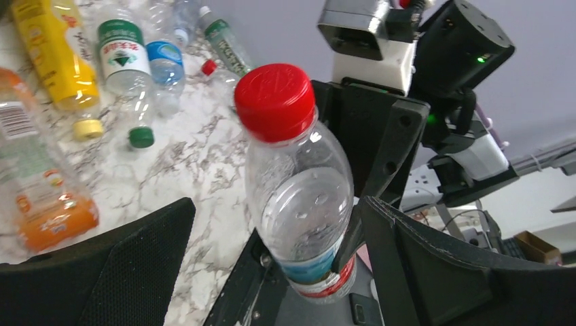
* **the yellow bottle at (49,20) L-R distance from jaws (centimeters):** 27.3 to the left
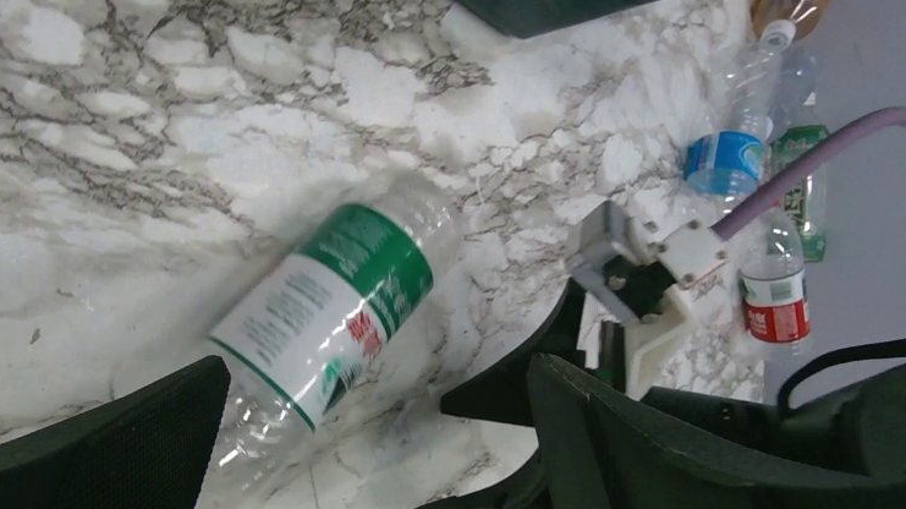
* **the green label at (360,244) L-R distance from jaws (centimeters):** 1.1 to the left
